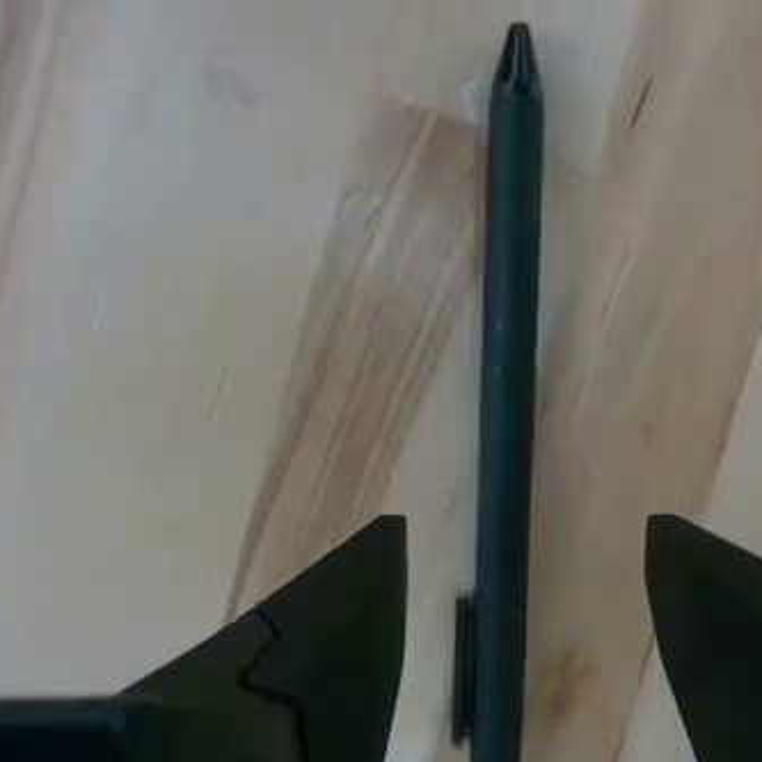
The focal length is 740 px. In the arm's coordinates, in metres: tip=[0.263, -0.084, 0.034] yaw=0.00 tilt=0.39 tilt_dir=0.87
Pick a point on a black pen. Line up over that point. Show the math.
Black pen: pixel (488, 614)
Going straight down, the gripper lands at: (476, 514)
Offset right in the image ~ 0.002 m
Offset up in the image ~ -0.019 m
Image right, in the arm's axes = (cos(yaw), sin(yaw)) = (cos(0.00), sin(0.00)) = (1.000, 0.000)
Image up, in the arm's axes = (-sin(yaw), cos(yaw)) = (0.000, 1.000)
Move = offset right * image right + offset up * image up = 0.002 * (1.000, 0.000) + (-0.019) * (0.000, 1.000) = (0.002, -0.019) m
New position = tip + move = (0.263, -0.084) + (0.002, -0.019) = (0.265, -0.103) m
Distance to move = sqrt(0.002**2 + (-0.019)**2) = 0.019 m
Lined up before moving (within 0.02 m)? 0.019 < 0.02, so yes
